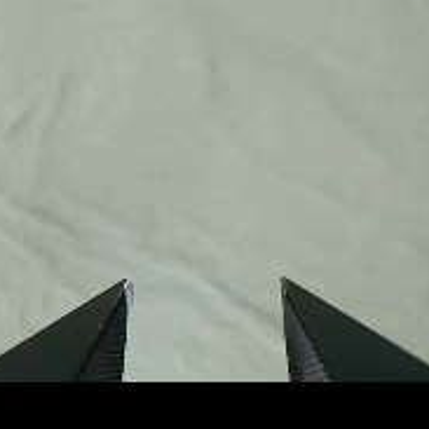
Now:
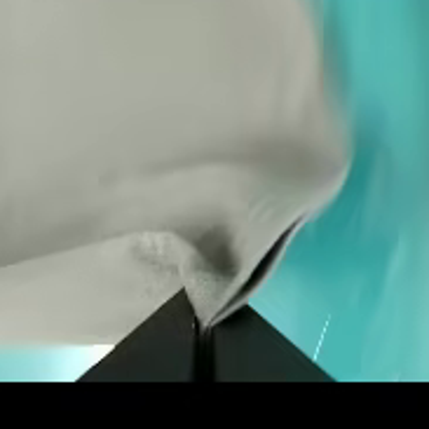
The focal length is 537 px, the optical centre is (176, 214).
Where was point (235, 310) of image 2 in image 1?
on the gripper
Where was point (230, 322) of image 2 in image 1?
on the gripper
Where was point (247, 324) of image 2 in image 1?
on the gripper
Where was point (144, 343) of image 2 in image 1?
on the gripper
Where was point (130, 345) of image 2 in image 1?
on the gripper
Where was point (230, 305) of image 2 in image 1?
on the gripper
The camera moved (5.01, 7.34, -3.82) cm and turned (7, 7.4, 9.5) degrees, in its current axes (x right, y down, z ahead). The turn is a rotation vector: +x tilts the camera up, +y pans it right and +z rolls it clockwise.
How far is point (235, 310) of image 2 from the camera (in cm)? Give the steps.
In image 1: it moves with the camera, so can't triangulate
Estimated depth ≈ 13.9 cm
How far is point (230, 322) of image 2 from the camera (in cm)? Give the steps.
In image 1: it moves with the camera, so can't triangulate
Estimated depth ≈ 13.1 cm
